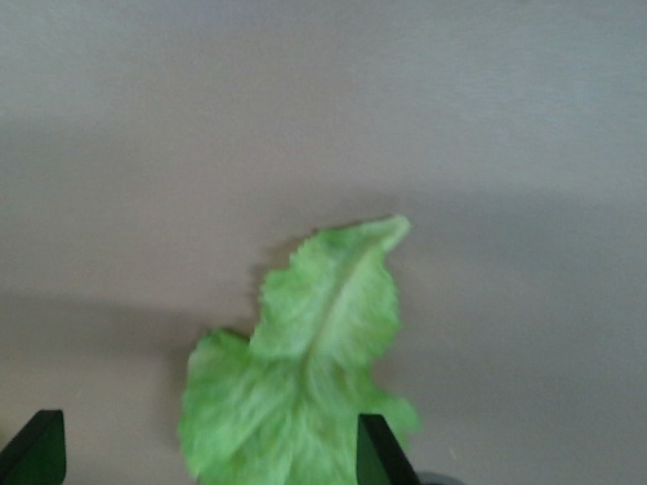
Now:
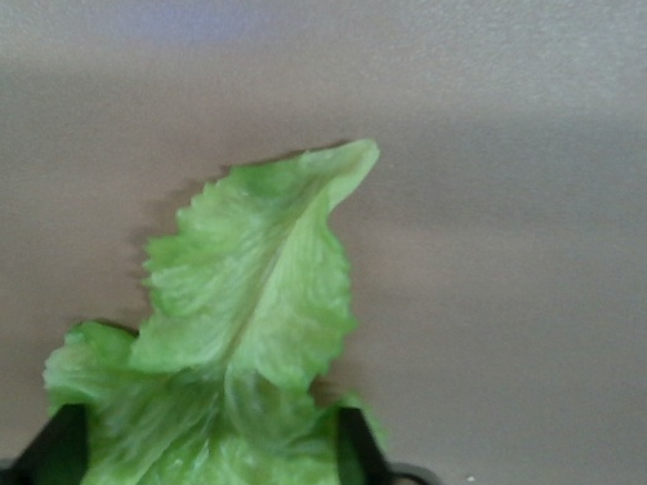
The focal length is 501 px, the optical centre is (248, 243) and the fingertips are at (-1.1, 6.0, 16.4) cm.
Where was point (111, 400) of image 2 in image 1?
[231, 380]
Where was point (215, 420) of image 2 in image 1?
[297, 397]
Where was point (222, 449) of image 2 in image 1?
[302, 417]
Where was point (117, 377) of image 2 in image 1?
[236, 365]
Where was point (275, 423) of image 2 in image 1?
[341, 394]
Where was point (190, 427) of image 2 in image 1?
[282, 400]
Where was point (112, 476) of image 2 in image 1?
[230, 435]
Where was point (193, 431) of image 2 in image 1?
[284, 403]
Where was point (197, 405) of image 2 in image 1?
[289, 383]
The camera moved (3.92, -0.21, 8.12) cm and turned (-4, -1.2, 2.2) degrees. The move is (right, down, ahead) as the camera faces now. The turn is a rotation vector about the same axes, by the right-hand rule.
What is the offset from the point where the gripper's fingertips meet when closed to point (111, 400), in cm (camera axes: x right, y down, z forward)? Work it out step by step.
Same point in image 1: (231, 380)
Lens distortion: small
Without the rotation = (231, 380) rotated by (4, 1.2, -2.2) degrees = (246, 343)
Parallax in x = 246 - 111 = 135 px
Pixels from centre = 246 - 248 = -2 px
Depth = (focal length × move right - pixels from centre × move ahead) / parallax = (501 × 3.92 - (-2) × 8.12) / 135 = (1963.92 - (-16.24)) / 135 = 1980.16 / 135 = 14.7 cm
Right of the camera = (x - centre x) × depth / focal length = (111 - 248) × 14.7 / 501 = -4.0 cm
Down from the camera = (y - centre y) × depth / focal length = (400 - 243) × 14.7 / 501 = 4.6 cm
From the fingertips = (right, down, depth) - fingertips = (-4.0, 4.6, 14.7) - (-1.1, 6.0, 16.4) = (-2.9, -1.4, -1.7) cm
Between the fingers? maybe
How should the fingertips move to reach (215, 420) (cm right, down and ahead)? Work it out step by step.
Same point in image 1: (297, 397)
Lens distortion: small
Without the rotation = (297, 397) rotated by (4, 1.2, -2.2) degrees = (312, 358)
Parallax in x = 312 - 215 = 97 px
Pixels from centre = 312 - 248 = 64 px
Depth = (focal length × move right - pixels from centre × move ahead) / parallax = (501 × 3.92 - 64 × 8.12) / 97 = (1963.92 - 519.68) / 97 = 1444.24 / 97 = 14.9 cm
Right of the camera = (x - centre x) × depth / focal length = (215 - 248) × 14.9 / 501 = -1.0 cm
Down from the camera = (y - centre y) × depth / focal length = (420 - 243) × 14.9 / 501 = 5.3 cm
From the fingertips = (right, down, depth) - fingertips = (-1.0, 5.3, 14.9) - (-1.1, 6.0, 16.4) = (0.1, -0.7, -1.5) cm
Between the fingers? yes
